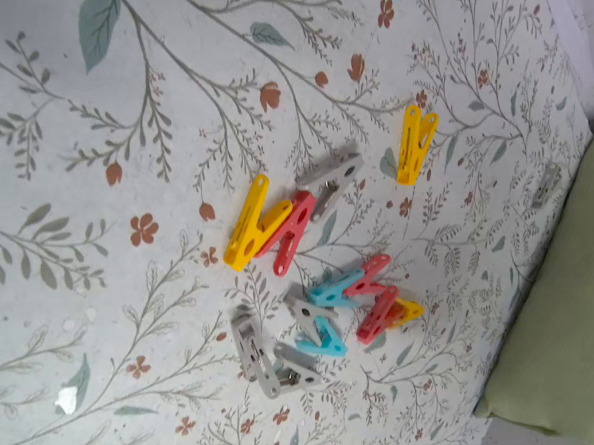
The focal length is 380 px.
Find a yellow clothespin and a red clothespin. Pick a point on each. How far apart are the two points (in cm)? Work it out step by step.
Yellow clothespin: at (419, 128), depth ≈ 31.6 cm
Red clothespin: at (366, 286), depth ≈ 32.0 cm
Difference in the image plane ≈ 12.9 cm
Depth difference = 32.0 − 31.6 = 0.4 cm
Straight-line distance = √(difference in the image plane² + depth difference²) = √(12.9² + 0.4²) = 12.9 cm
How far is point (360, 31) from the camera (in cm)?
25.3
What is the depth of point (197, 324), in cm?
24.8
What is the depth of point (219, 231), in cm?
23.6
